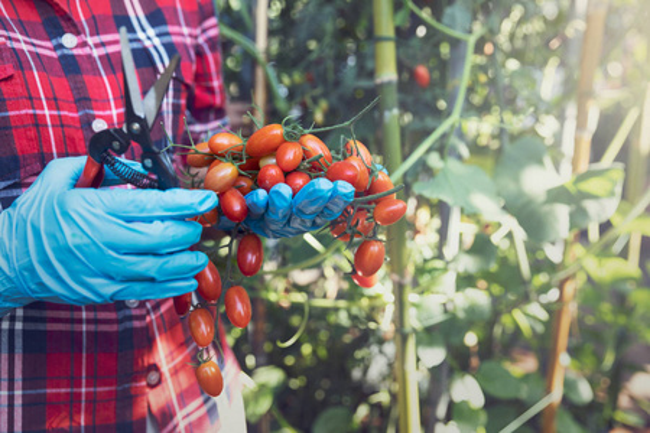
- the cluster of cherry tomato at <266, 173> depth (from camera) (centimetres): 50.4
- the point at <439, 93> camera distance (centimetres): 92.9
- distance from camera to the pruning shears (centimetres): 49.0
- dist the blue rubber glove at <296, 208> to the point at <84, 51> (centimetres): 29.1
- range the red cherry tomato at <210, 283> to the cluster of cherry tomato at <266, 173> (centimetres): 11.7
